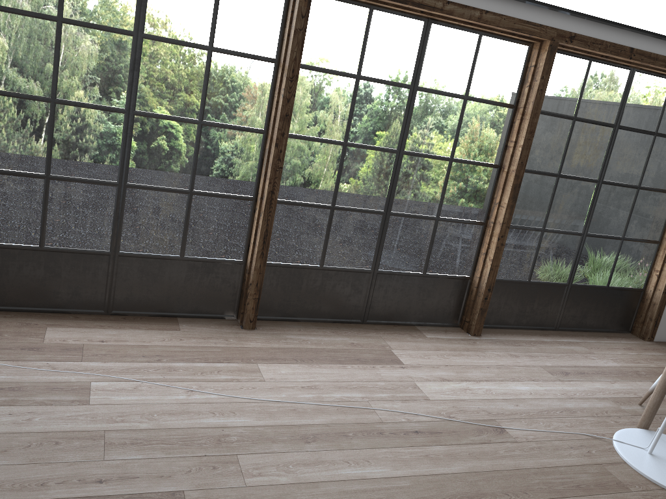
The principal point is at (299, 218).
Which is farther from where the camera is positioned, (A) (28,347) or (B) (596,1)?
(B) (596,1)

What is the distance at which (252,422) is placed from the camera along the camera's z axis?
2.75 m

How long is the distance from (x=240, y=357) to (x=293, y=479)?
1.05 metres

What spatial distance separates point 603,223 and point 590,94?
1.07 meters

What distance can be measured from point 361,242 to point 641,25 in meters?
2.60

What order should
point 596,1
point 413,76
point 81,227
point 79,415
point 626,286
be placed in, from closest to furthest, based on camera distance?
point 79,415 → point 81,227 → point 413,76 → point 596,1 → point 626,286

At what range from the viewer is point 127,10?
3.17m

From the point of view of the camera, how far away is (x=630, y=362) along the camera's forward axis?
437cm

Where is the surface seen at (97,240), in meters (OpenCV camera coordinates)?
(-1.21, 0.13, 3.46)

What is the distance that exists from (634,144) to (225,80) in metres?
3.25

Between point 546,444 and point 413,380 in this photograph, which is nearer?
point 546,444

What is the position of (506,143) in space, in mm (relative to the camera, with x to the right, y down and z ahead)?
(1483, -538, 4131)

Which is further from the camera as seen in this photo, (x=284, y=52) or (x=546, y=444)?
(x=284, y=52)

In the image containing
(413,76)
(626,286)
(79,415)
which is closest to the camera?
(79,415)

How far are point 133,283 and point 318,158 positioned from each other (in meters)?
1.41

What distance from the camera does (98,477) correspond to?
7.26 ft

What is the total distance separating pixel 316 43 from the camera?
3.53 m

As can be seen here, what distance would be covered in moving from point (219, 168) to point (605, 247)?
128 inches

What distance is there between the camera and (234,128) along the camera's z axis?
352 centimetres

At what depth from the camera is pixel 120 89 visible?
327 cm

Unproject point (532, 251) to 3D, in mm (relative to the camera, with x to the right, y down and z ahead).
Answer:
(1809, 252, 4469)

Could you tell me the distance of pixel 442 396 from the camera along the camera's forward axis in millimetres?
3325

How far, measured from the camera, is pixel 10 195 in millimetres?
3247
